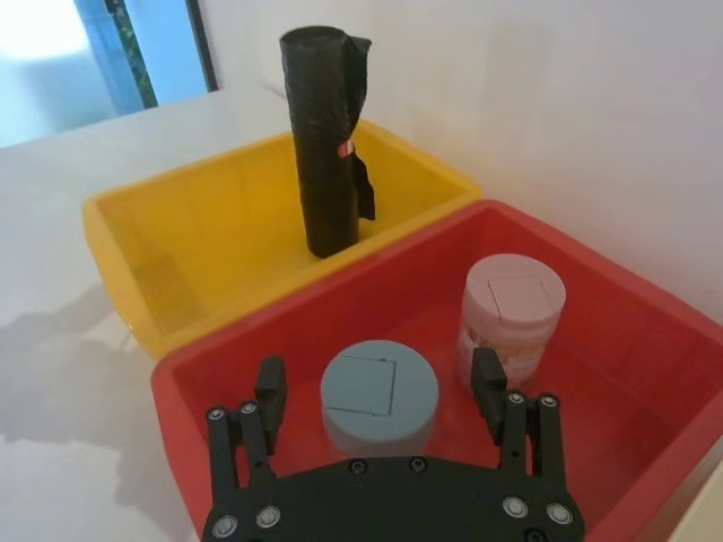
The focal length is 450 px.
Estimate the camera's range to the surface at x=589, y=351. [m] Approx. 0.271 m.
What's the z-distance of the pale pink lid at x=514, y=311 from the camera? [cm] Approx. 21.0 cm.
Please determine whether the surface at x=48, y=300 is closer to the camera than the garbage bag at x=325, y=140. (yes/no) No.
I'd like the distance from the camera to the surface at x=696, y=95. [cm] Approx. 22.9 cm.
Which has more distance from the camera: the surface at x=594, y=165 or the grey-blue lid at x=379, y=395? The surface at x=594, y=165.
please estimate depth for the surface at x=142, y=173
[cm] Approx. 47.2 cm.
